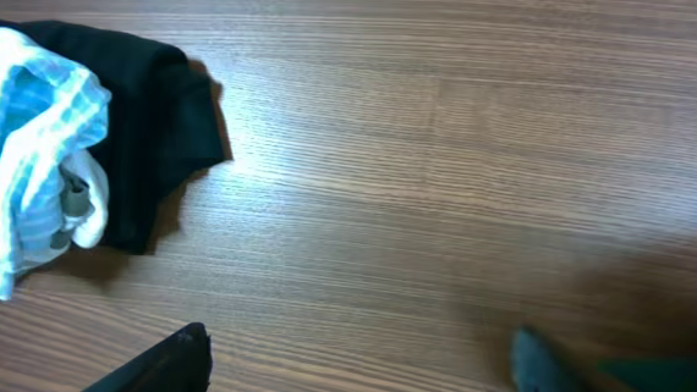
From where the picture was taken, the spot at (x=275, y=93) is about 12.5 in away.
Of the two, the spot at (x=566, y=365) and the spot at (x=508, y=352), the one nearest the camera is the spot at (x=566, y=365).
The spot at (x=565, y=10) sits 11.5 in from the camera.
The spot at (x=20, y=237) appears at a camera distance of 10.1 in.
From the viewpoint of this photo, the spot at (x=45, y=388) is 13.1 in away.
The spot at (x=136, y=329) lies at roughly 12.8 in from the camera.
